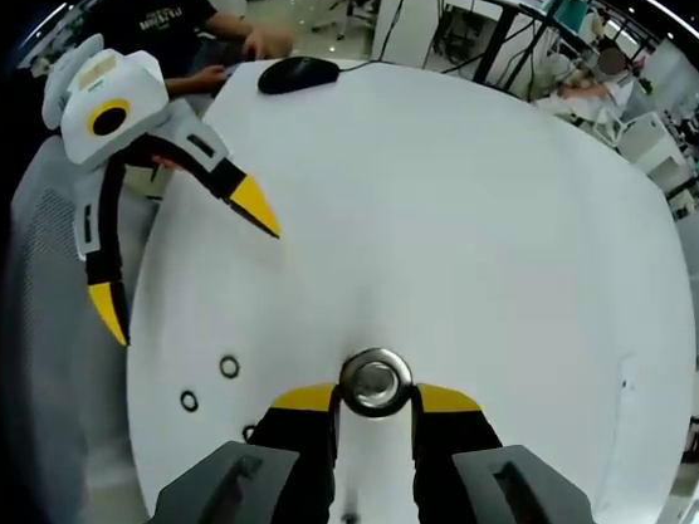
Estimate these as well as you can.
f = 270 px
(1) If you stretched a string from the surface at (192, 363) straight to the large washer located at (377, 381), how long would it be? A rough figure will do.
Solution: The vector from the surface at (192, 363) to the large washer located at (377, 381) has a length of 16 centimetres.
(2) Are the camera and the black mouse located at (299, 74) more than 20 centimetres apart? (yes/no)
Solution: Yes
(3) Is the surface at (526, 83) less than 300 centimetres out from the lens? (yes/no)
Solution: Yes
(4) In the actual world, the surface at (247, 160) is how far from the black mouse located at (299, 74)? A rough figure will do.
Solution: Going straight from the surface at (247, 160) to the black mouse located at (299, 74) covers 15 centimetres.
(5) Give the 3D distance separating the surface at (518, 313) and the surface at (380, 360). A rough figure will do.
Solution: The actual distance between the surface at (518, 313) and the surface at (380, 360) is close to 17 centimetres.
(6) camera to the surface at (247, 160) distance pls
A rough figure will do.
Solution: The scene depth at the surface at (247, 160) is 26 centimetres.
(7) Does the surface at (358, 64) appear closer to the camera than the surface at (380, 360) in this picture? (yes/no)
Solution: No
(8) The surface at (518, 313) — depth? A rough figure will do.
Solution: In camera coordinates, the surface at (518, 313) has a depth of 22 centimetres.
